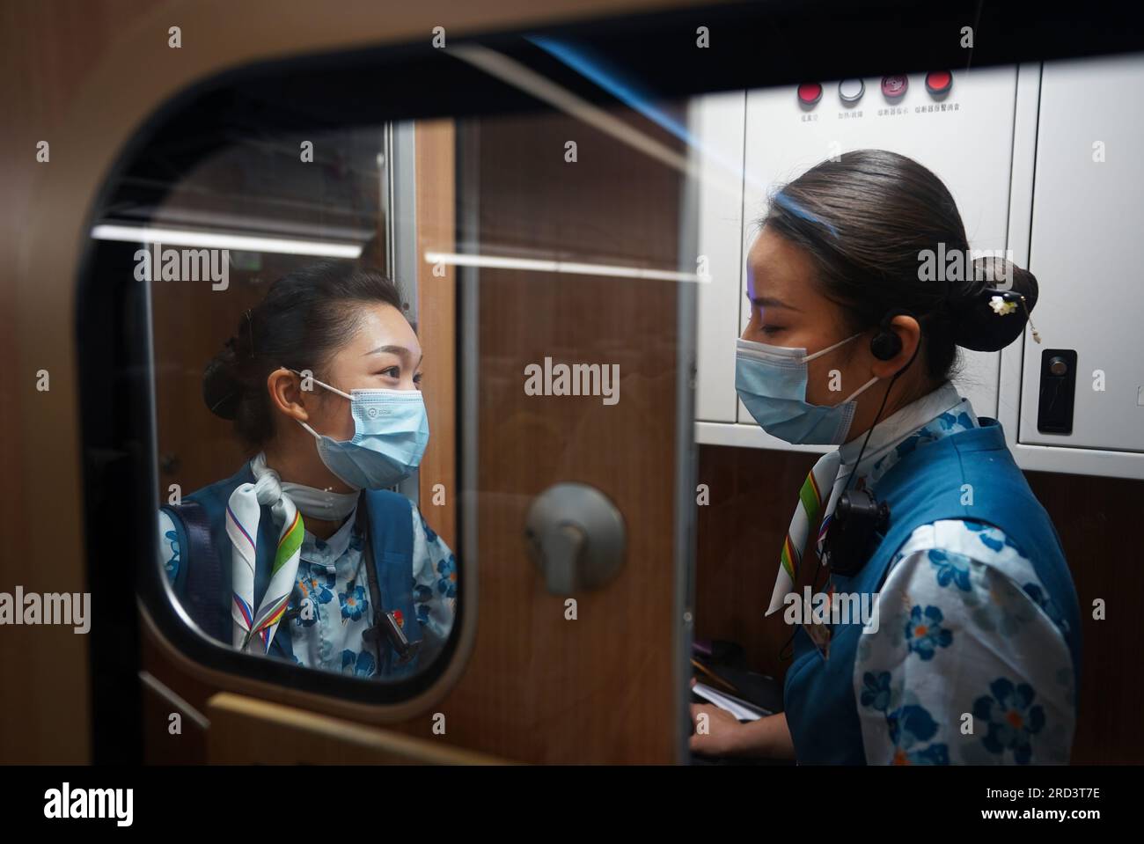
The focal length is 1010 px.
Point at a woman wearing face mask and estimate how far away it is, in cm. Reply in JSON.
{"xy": [907, 451], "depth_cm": 78.4}
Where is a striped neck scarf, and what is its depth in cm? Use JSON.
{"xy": [862, 473], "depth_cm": 78.1}
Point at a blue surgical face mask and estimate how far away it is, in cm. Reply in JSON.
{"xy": [788, 393], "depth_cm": 76.8}
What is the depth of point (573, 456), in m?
0.826
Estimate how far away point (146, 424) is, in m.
1.011
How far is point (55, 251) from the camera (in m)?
0.994
